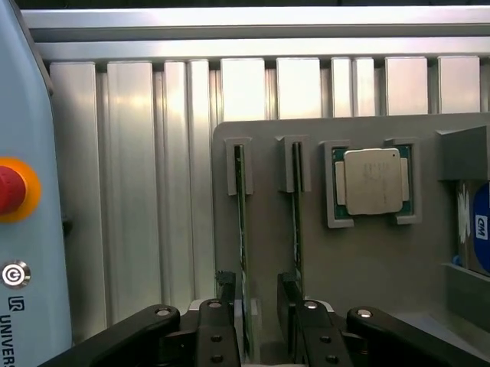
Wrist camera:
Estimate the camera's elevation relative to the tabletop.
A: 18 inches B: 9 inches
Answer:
B
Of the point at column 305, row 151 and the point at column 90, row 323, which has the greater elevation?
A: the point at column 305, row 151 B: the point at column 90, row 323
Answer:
A
